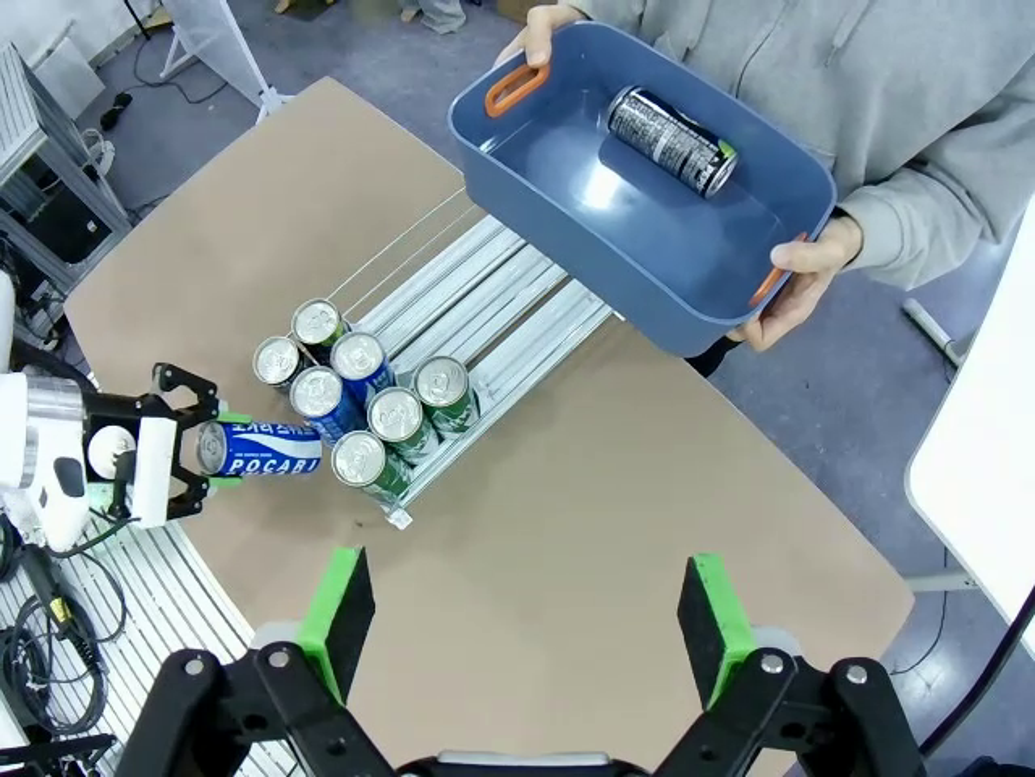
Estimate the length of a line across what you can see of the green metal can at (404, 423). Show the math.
Actual span ≈ 4.5 cm
Endpoints: (387, 441), (421, 407)
Span in pixels = √((421 - 387)² + (441 - 407)²) = 48 px
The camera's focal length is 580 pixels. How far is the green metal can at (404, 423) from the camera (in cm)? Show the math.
Depth = focal length × actual span / span in pixels = 580 × 4.5 / 48 = 54.4 cm
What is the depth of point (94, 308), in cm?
73.8
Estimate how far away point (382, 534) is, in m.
0.635
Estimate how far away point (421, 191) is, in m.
0.769
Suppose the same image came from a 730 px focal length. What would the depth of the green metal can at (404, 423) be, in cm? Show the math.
Depth = focal length × actual span / span in pixels = 730 × 4.5 / 48 = 68.4 cm
